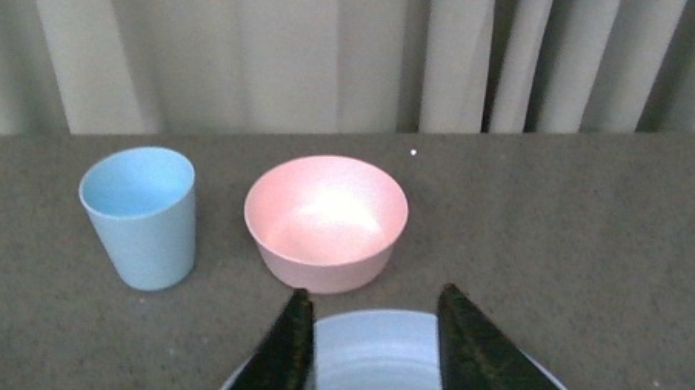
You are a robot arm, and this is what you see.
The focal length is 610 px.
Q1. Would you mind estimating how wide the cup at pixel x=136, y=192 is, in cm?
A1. 7 cm

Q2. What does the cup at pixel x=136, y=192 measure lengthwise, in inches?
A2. 4 in

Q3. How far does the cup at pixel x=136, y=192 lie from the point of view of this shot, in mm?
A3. 440 mm

